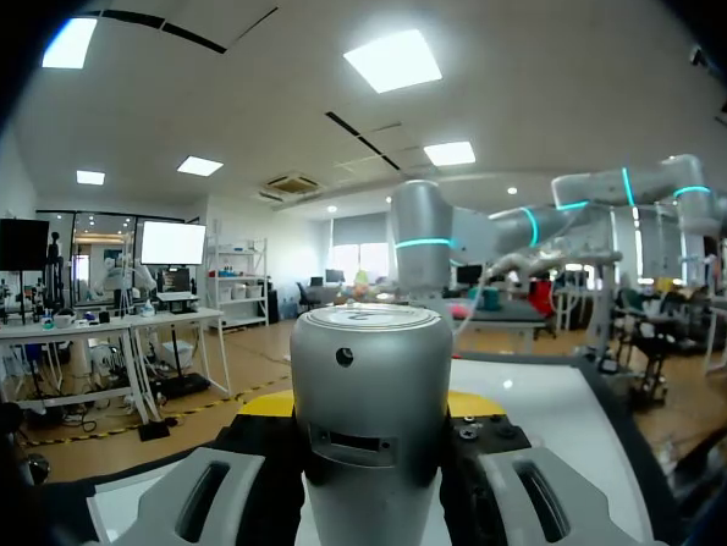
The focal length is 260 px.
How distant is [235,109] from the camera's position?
1.957 m

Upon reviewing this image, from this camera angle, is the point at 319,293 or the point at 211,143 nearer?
the point at 211,143

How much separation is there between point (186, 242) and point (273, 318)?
3531 millimetres

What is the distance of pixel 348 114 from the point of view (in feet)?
7.491

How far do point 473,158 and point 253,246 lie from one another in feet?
14.231

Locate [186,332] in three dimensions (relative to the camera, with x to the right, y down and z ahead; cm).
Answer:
(-318.7, 103.4, 376.0)

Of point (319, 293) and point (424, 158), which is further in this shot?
point (319, 293)

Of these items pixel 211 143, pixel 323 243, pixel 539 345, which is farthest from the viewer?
pixel 323 243

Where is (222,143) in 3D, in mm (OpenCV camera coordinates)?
(-1745, -1602, 2563)

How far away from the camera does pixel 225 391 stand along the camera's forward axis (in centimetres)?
183.7

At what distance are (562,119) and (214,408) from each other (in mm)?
4198

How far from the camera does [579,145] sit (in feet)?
6.822

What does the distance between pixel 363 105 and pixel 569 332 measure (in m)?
4.514

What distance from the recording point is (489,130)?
7.699 ft

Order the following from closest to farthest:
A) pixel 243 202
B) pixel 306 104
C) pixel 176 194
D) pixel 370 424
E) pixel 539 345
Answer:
pixel 370 424, pixel 306 104, pixel 539 345, pixel 176 194, pixel 243 202

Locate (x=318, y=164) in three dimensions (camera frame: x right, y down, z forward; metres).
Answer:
(-0.674, -1.597, 3.533)

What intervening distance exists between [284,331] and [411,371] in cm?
467.4

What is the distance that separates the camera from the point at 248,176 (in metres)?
3.714

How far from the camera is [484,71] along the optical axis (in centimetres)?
144.8

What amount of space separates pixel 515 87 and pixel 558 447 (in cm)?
251.8

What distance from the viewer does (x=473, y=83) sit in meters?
1.639

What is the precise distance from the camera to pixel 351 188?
455.5cm
